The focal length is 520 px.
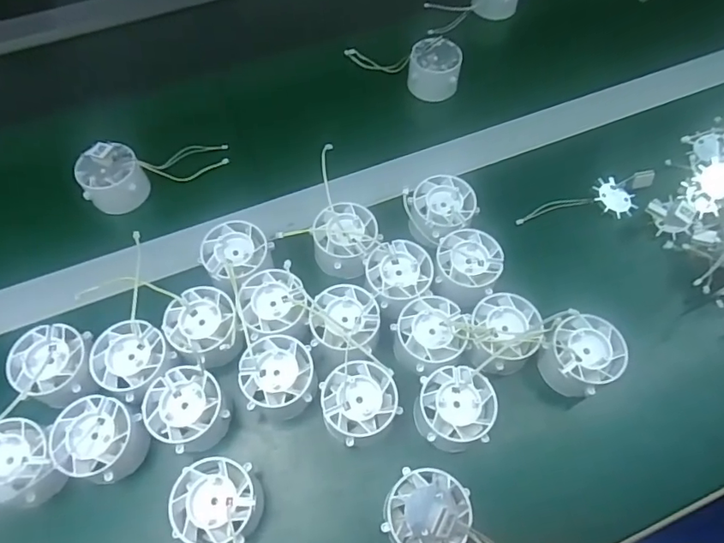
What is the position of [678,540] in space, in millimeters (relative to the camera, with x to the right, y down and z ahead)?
(460, 392, 754)

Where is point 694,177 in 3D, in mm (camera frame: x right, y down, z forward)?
(278, -79, 434)

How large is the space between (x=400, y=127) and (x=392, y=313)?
0.23 meters

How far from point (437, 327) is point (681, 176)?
0.860 feet

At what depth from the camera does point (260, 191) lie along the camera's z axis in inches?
21.38

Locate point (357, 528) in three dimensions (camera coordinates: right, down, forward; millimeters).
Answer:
(-3, 165, 331)

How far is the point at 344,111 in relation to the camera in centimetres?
52.5

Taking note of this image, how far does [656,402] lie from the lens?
38.8 centimetres

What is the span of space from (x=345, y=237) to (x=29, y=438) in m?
0.24

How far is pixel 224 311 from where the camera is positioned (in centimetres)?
36.4

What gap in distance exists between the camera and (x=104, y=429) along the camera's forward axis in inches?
12.91

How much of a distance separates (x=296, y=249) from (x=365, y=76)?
0.22 metres

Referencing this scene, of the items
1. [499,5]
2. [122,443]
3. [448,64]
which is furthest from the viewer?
[499,5]

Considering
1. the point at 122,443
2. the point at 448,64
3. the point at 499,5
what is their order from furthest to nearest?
the point at 499,5 → the point at 448,64 → the point at 122,443

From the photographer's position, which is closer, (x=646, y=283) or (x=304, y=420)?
(x=304, y=420)

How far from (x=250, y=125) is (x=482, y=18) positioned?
28.1cm

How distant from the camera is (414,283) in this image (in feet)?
1.25

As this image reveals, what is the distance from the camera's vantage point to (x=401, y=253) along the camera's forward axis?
0.39m

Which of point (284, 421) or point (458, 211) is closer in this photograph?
point (284, 421)

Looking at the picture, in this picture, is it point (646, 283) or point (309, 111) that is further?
point (309, 111)

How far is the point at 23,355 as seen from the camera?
1.121 ft

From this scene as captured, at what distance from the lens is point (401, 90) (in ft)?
1.72
